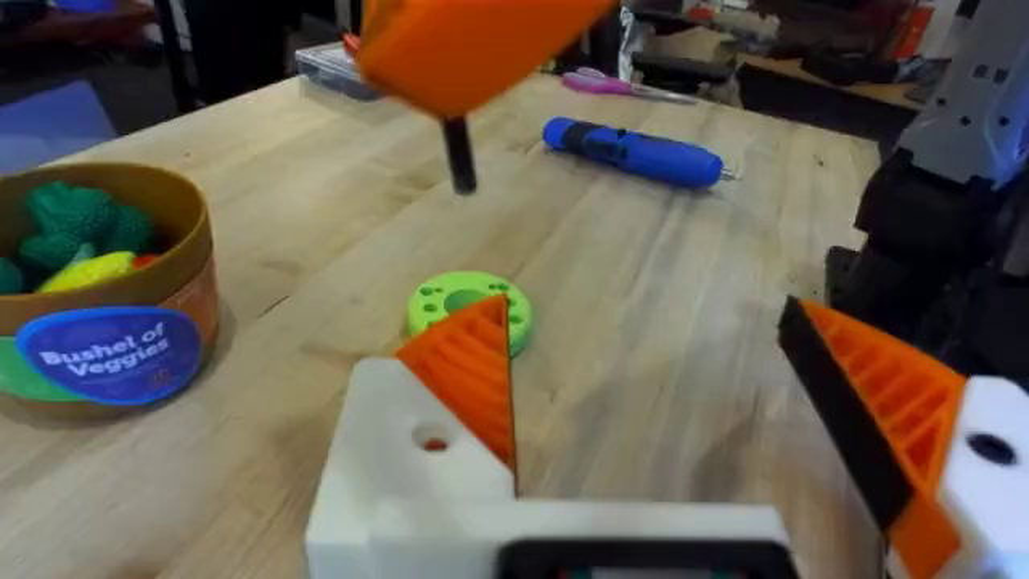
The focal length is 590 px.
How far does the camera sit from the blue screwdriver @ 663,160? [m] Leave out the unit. 0.637
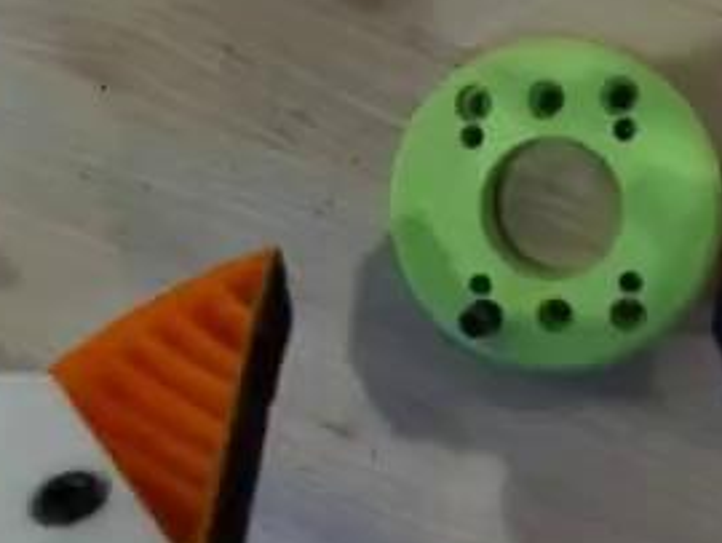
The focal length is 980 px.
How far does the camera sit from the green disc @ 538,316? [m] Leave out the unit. 0.261
